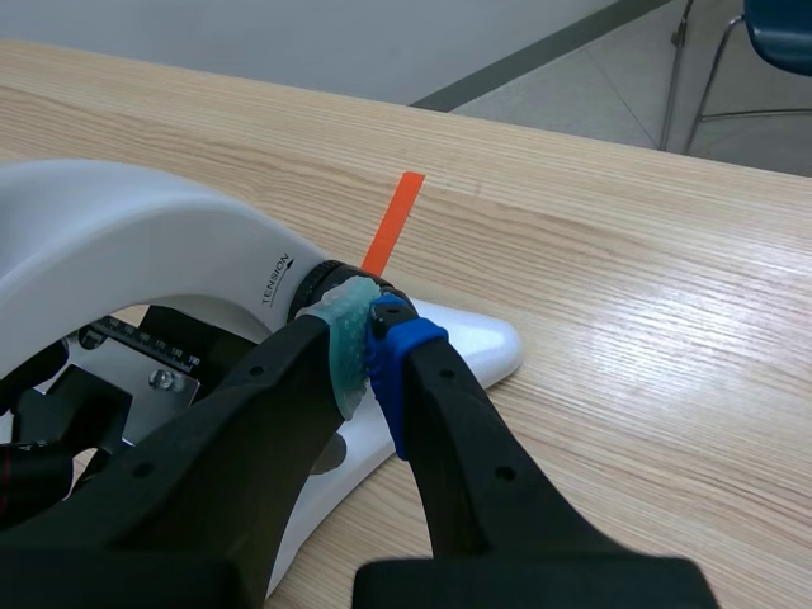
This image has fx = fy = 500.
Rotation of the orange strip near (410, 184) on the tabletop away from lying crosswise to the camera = 66°
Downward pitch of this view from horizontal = 66°
